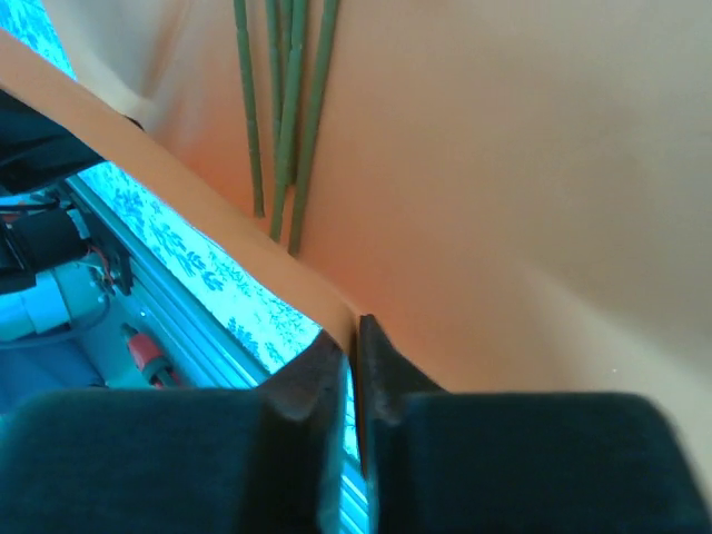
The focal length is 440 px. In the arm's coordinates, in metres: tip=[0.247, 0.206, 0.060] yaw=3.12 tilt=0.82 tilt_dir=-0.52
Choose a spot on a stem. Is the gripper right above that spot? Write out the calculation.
Stem: pixel (327, 28)
Spot straight below the gripper: (430, 272)
Offset right in the picture ≈ -0.051 m
Offset up in the picture ≈ 0.087 m
Picture right, in the arm's axes = (cos(yaw), sin(yaw)) = (cos(3.12), sin(3.12)) = (-1.000, 0.022)
Picture up, in the arm's axes = (-sin(yaw), cos(yaw)) = (-0.022, -1.000)
Move = offset right * picture right + offset up * picture up = -0.051 * (-1.000, 0.022) + 0.087 * (-0.022, -1.000) = (0.049, -0.088) m
New position = tip + move = (0.247, 0.206) + (0.049, -0.088) = (0.296, 0.118) m
Length of the move = sqrt(0.049^2 + (-0.088)^2) = 0.101 m
Lined up (within 0.02 m)? 0.101 >= 0.02, so no
